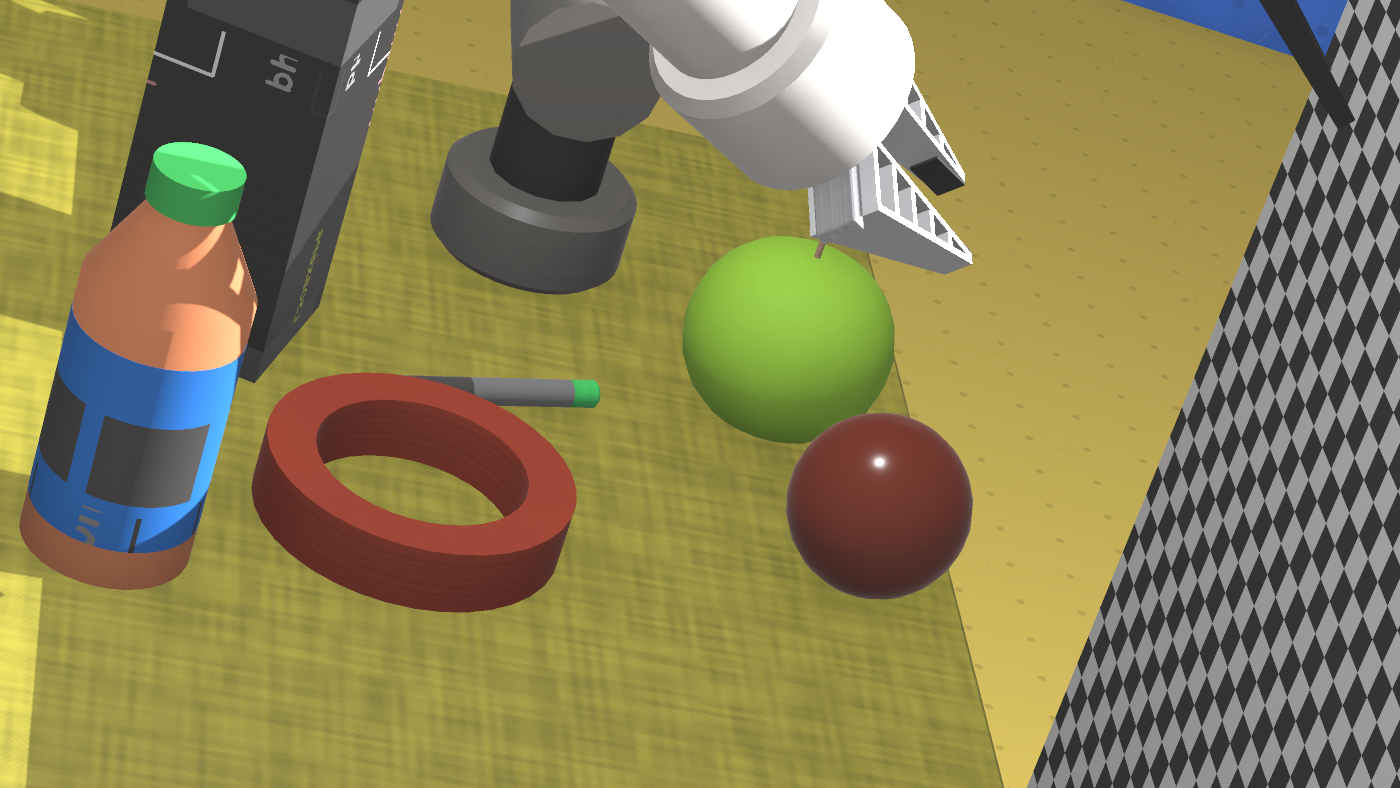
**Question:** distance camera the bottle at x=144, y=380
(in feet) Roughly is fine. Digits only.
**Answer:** 4

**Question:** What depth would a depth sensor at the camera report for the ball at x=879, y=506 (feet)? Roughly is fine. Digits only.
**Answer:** 5

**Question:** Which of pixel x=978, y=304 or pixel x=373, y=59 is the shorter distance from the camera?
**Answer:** pixel x=373, y=59

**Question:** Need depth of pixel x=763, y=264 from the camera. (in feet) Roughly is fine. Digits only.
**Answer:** 5

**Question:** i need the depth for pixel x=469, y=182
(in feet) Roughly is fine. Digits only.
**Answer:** 5

